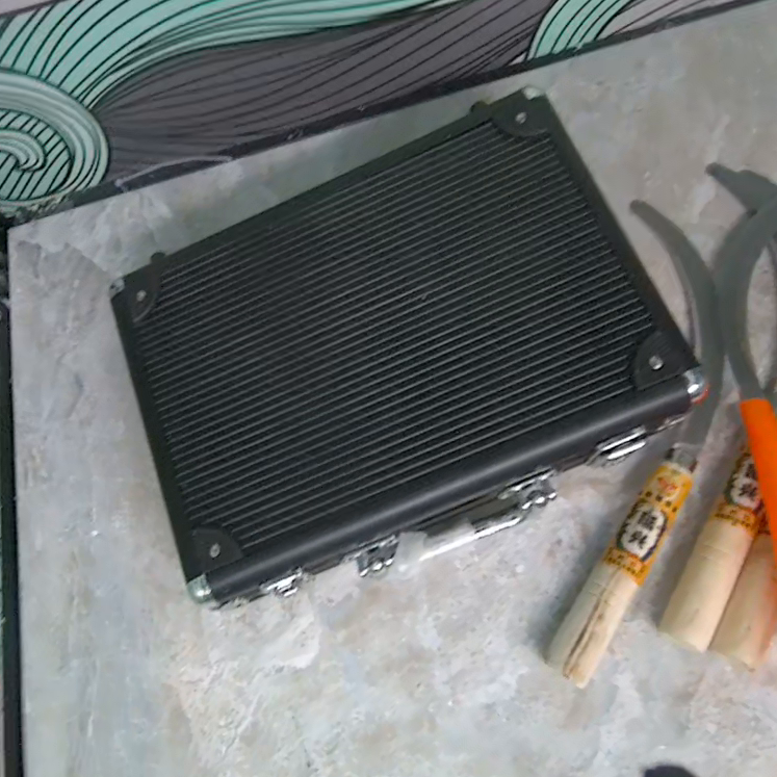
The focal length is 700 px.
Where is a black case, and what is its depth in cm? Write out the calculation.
Position in the image: (394, 355)
Edge pixels: (156, 471), (633, 251)
Apparent size = √((633 - 156)² + (471 - 251)²) = 525 px
Physical size ≈ 29.4 cm
Distance from the camera = focal length × physical size / apparent size = 700 × 29.4 / 525 = 39.2 cm
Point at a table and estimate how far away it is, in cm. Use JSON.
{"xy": [383, 710], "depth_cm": 40.6}
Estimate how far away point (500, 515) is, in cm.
40.6
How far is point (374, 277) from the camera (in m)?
0.42
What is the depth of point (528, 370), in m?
0.38
